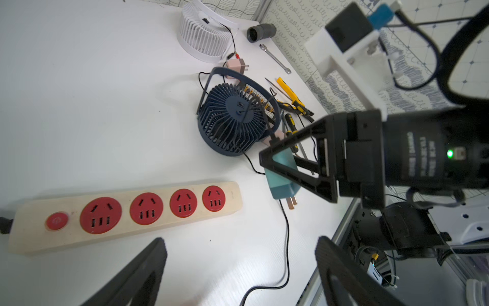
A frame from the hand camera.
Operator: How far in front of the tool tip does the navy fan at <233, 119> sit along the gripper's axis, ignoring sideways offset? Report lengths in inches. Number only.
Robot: 9
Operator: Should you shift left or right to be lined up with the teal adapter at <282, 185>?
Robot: right
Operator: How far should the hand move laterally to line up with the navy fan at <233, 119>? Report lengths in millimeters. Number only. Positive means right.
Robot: -15
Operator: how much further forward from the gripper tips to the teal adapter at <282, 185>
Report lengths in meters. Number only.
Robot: 0.10
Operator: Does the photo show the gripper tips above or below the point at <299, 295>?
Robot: above
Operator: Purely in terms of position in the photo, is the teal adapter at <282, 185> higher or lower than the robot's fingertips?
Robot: higher
